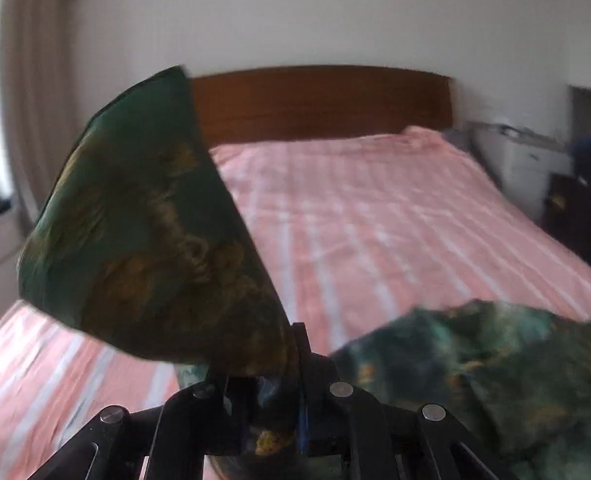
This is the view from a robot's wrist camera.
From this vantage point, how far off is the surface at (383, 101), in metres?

The depth is 1.570 m.

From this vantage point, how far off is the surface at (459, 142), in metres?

The depth is 1.553 m.

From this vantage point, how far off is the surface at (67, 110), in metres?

The depth is 1.455 m.

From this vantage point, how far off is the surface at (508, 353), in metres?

The depth is 0.345 m.

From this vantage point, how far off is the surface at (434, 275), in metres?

The depth is 0.601 m.

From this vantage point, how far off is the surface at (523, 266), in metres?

The depth is 0.615 m.

